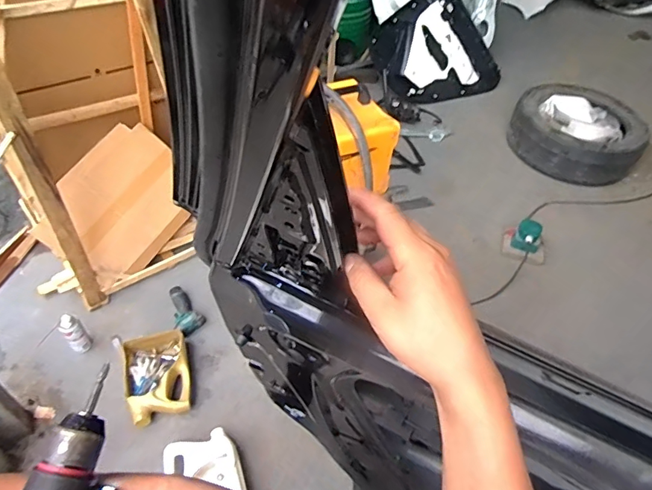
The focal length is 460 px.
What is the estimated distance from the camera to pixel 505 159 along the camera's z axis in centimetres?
263.9

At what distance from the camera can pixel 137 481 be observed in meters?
0.38

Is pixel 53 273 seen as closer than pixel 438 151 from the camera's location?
Yes

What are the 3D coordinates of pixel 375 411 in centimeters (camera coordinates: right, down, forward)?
(6.1, 20.6, 56.8)

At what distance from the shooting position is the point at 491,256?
6.897 ft

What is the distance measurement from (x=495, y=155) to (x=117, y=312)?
2133 millimetres

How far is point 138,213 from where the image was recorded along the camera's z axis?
74.12 inches

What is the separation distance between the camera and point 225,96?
0.18 meters

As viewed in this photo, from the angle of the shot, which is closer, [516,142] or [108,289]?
[108,289]

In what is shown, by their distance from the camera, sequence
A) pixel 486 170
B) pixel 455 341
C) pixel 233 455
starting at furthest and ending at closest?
1. pixel 486 170
2. pixel 233 455
3. pixel 455 341

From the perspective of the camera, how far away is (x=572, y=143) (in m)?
2.40

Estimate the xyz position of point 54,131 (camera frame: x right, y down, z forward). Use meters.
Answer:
(-1.015, -0.423, 1.720)

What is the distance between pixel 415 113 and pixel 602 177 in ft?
3.56

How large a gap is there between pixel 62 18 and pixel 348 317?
1.65m

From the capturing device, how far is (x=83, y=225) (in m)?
1.79

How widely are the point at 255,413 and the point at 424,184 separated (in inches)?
58.13

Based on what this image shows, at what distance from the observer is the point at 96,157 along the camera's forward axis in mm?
1791

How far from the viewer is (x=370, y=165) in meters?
1.27

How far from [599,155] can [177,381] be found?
2250 millimetres

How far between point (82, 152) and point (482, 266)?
68.06 inches

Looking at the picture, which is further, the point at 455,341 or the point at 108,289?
the point at 108,289

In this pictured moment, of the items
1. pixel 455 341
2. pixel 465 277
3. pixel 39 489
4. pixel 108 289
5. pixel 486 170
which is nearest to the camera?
pixel 455 341

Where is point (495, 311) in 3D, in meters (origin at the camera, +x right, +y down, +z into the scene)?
(0.686, 0.269, 1.860)
